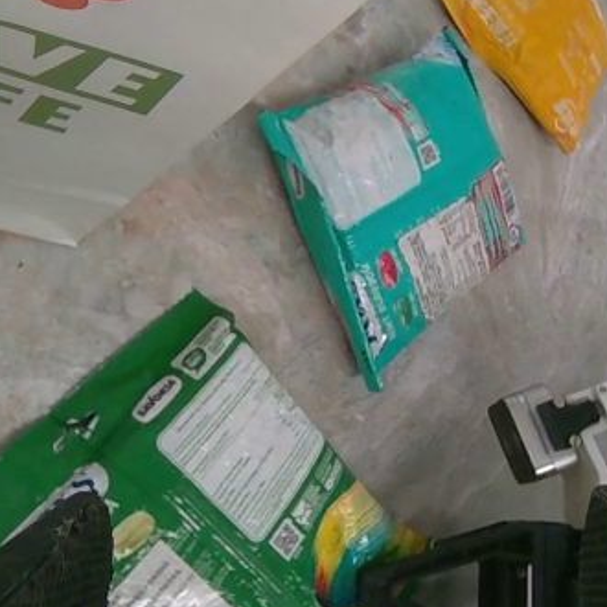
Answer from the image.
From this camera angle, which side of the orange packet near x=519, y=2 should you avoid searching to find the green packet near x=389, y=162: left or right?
right

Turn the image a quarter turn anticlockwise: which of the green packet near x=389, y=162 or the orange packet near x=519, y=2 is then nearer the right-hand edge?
the green packet

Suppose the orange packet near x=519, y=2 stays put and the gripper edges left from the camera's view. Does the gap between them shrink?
no

